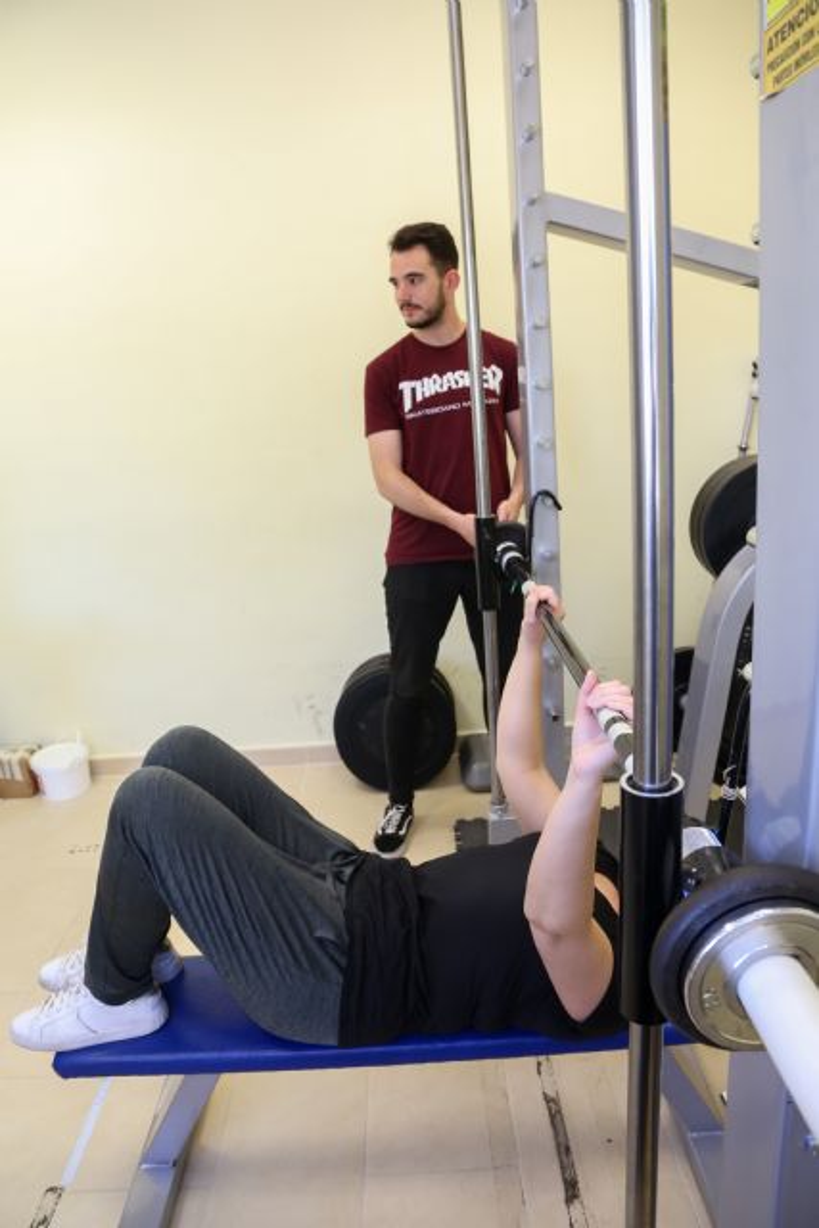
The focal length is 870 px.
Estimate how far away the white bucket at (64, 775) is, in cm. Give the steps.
Edge pixels: (60, 742), (60, 802)
Physical span ≈ 19.4 cm
Span in the image = 802 − 742 = 60 px
Distance = focal length × physical span / span in the image = 870 × 19.4 / 60 = 281.3 cm
